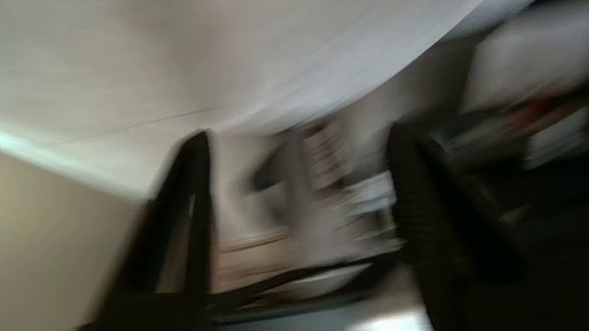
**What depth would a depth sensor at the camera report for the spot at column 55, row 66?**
673 mm.

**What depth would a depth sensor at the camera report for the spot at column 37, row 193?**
867 mm.

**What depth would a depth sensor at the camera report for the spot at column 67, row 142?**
819 mm.

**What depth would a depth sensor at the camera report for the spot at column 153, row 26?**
645 mm.

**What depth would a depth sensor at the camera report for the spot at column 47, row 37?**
627 mm.

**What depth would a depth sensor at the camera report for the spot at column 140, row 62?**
696 mm.

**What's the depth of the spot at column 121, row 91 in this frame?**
737 mm.

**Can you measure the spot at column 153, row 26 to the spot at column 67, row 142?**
303 mm.

